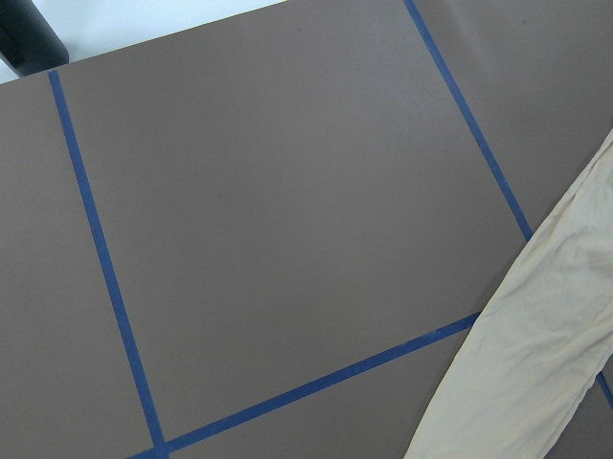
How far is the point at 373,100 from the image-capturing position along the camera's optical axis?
481mm

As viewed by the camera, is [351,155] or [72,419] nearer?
[72,419]

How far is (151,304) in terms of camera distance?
16.38 inches

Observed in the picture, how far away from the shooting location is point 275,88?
47.9 centimetres

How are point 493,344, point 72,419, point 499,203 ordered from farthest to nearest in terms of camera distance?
point 499,203
point 493,344
point 72,419

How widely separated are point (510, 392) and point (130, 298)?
1.192 feet

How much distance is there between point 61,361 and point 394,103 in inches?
16.30

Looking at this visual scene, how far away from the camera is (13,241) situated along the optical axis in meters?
0.423

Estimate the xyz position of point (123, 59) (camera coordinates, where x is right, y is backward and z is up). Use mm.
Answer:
(-197, -477, 185)

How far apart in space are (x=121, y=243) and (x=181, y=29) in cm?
33.9

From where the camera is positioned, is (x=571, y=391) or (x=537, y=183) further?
(x=537, y=183)

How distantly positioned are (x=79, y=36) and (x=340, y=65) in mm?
367

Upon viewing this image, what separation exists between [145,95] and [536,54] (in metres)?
0.439

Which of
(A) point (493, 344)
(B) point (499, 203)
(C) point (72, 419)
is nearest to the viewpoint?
(C) point (72, 419)

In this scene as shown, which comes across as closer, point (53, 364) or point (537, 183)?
point (53, 364)

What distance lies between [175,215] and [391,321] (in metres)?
0.233

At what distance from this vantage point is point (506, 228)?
45.4cm

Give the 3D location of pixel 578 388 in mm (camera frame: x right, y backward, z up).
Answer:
(254, -414, -146)

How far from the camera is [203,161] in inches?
17.86

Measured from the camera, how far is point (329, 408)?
402 mm

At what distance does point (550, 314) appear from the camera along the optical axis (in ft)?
1.418

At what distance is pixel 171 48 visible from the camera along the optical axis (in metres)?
0.484

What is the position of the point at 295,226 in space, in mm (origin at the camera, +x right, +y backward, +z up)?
(-11, -442, 6)
